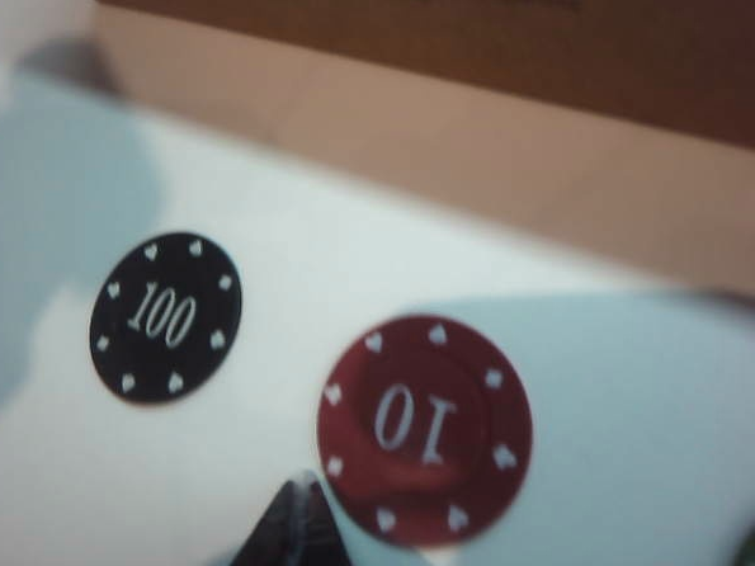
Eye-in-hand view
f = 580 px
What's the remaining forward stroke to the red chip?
12 millimeters.

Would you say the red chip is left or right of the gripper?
Right.

